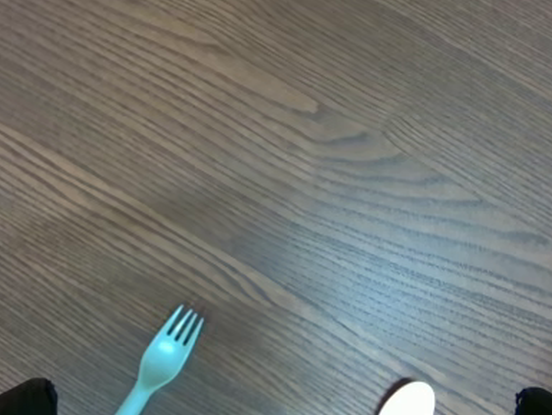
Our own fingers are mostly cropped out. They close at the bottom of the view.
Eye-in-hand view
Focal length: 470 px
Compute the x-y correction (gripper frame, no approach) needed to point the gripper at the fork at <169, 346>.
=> Left 7.5 cm; down 12.1 cm
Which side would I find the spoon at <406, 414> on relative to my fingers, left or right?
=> Right
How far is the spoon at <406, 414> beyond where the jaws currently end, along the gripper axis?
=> Roughly 15.3 cm
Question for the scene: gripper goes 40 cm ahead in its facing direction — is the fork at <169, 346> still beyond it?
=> No
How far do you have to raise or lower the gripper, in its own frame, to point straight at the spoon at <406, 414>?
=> Down 16.5 cm
